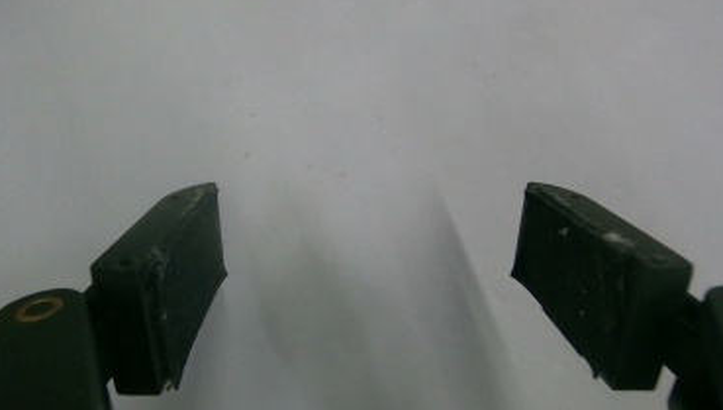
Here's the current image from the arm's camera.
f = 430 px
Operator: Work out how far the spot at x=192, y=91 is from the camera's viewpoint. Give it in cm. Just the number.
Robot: 13.2
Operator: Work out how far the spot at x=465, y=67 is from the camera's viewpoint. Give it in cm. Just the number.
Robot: 14.6
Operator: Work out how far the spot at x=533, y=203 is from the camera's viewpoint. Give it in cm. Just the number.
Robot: 9.0
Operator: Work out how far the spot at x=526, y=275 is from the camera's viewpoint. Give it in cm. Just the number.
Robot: 9.5
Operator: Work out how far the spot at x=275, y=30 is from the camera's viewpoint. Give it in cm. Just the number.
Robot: 14.1
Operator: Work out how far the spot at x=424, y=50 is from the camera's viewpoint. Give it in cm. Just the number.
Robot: 14.6
